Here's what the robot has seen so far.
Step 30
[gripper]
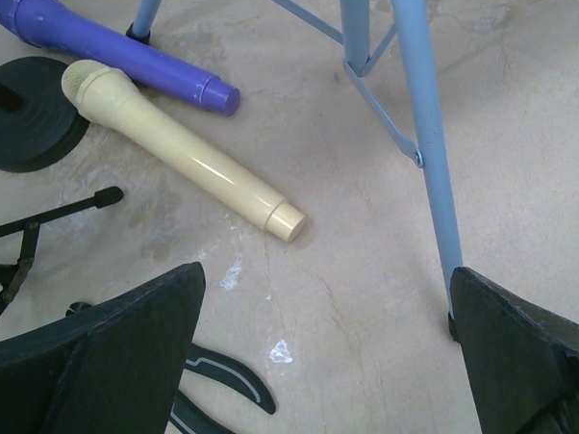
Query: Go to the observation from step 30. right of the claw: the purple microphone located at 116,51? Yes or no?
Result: No
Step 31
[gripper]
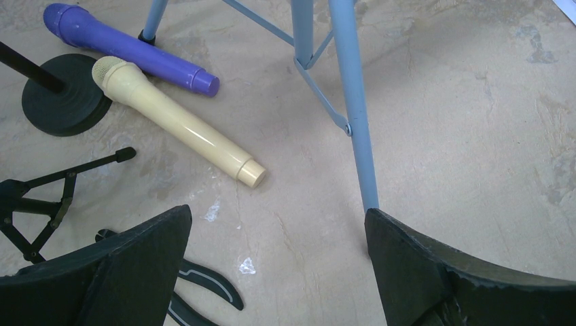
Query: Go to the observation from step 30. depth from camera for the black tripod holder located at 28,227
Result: 0.293 metres.
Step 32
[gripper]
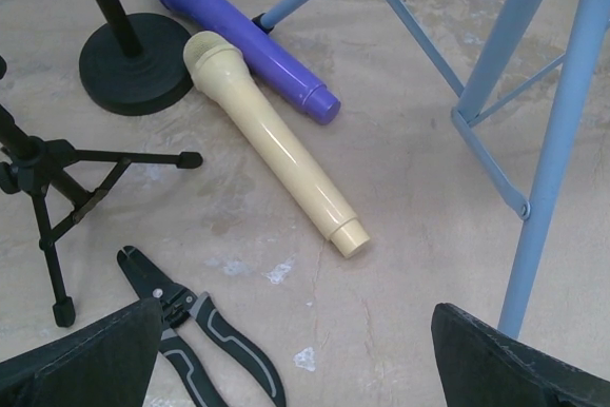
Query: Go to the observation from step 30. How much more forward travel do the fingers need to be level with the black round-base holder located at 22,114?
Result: 0.214 metres along the approach axis.
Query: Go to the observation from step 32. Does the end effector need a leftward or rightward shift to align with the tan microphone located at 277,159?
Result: Going by the photo, left.
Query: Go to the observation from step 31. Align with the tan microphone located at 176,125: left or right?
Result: I'm going with left.
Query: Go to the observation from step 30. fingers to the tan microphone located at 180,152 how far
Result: Something like 0.222 metres.
